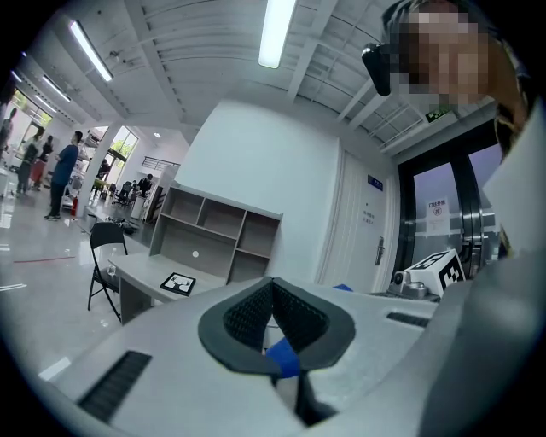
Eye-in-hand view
> Let me know whether point (x=156, y=208) is farther from the camera than 200cm.
Yep
> Work out how far point (x=156, y=208) is from point (x=304, y=112).
Roughly 487cm
> Please tell me the depth of point (x=290, y=264) as seen from the camera.
Roughly 103cm
